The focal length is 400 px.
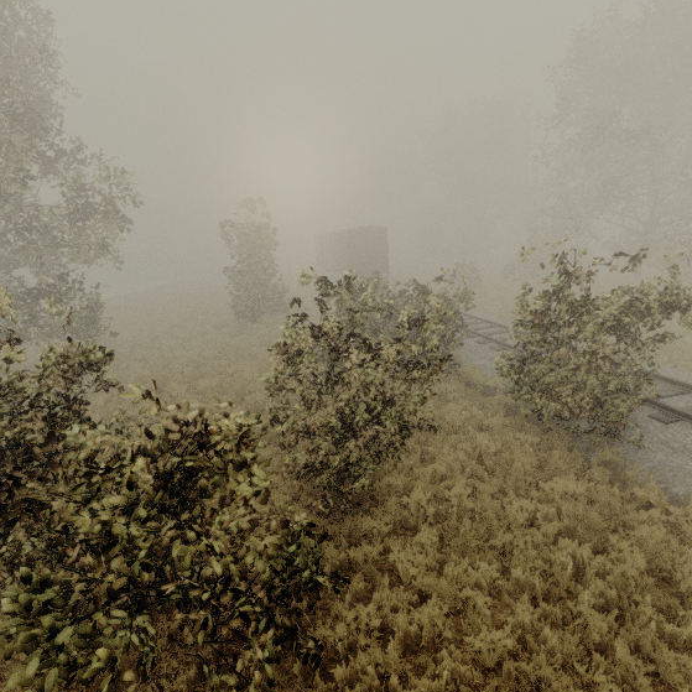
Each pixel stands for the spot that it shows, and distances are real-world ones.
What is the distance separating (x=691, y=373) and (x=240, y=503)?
1381 cm

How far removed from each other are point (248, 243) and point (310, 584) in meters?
22.7

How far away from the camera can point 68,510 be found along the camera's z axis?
11.9 ft

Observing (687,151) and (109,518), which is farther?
(687,151)

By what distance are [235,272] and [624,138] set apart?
2224cm

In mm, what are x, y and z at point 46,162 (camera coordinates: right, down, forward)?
(-9953, -6050, 13123)

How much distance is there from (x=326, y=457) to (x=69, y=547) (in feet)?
11.8

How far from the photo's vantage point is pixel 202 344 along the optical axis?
20.6 m

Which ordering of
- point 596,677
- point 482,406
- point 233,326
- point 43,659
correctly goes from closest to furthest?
point 43,659 → point 596,677 → point 482,406 → point 233,326

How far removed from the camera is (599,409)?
8.77 meters

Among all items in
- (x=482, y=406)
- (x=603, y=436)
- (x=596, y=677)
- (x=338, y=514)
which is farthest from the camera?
(x=482, y=406)

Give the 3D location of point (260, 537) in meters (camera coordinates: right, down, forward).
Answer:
(-0.86, 1.93, 3.87)

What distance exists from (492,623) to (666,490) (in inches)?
170

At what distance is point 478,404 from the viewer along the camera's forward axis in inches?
451

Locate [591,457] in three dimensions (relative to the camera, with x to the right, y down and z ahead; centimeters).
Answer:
(519, 238, 847)

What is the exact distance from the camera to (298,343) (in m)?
6.79

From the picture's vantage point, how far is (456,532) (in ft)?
20.8

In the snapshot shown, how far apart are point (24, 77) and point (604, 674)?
72.0 feet

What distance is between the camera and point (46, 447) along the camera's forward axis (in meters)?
4.20

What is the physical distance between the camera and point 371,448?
22.6 ft

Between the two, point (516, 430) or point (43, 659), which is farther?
point (516, 430)

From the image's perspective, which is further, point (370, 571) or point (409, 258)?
point (409, 258)
